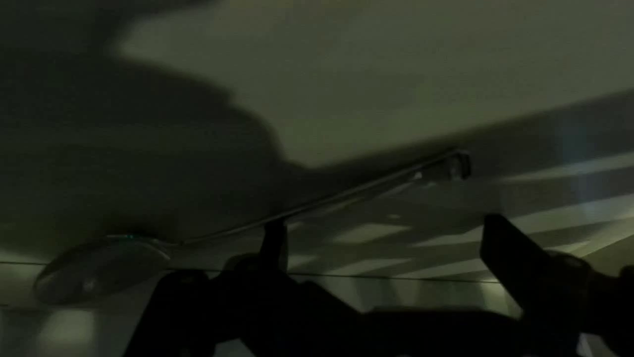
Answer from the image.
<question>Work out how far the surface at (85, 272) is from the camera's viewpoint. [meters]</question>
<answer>0.161</answer>
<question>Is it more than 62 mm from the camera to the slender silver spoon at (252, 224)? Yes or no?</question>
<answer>Yes.</answer>
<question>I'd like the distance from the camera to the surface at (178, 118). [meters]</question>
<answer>0.100</answer>
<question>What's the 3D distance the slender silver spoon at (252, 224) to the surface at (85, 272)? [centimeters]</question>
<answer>7.8</answer>
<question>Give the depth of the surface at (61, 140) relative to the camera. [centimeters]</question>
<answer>10.8</answer>
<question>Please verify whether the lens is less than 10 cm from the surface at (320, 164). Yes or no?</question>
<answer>No.</answer>
